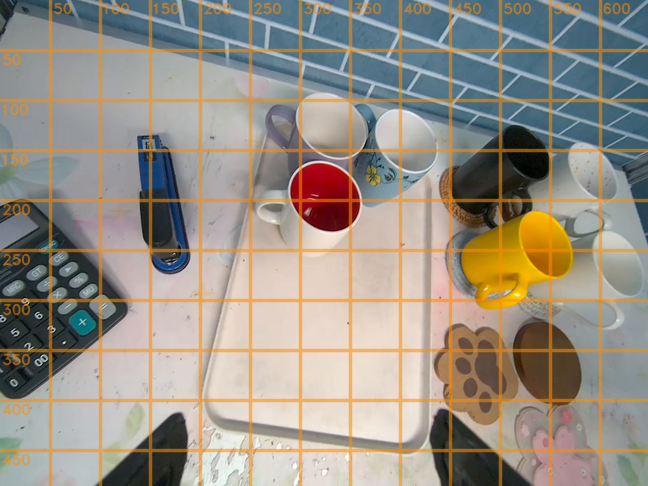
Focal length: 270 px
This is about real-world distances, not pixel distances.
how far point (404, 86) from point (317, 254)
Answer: around 13.7 in
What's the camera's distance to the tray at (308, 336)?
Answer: around 12.9 in
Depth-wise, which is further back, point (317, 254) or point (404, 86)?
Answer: point (404, 86)
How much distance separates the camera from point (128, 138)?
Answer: around 13.8 in
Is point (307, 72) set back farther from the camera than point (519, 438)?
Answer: yes
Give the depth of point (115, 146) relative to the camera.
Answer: around 13.5 in
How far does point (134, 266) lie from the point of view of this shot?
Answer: around 11.9 in
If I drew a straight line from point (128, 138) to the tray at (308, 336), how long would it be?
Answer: around 13.2 in
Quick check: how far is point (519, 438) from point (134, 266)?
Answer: around 21.1 in
